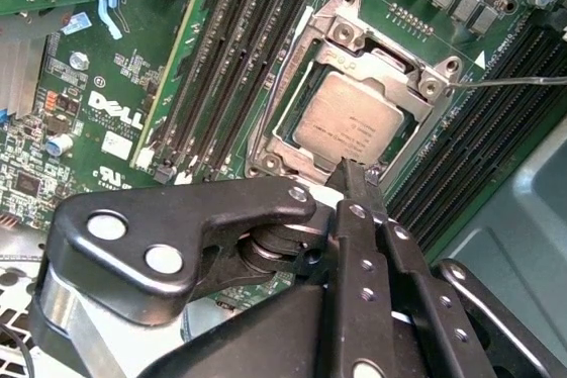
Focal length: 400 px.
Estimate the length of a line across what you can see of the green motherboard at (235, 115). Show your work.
Actual size ≈ 26.1 cm
Opposite edges: (27, 115), (561, 115)
Apparent size = 561 - 27 = 534 px
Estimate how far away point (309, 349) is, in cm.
7.2
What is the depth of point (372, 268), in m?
0.094
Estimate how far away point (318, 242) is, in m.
0.112
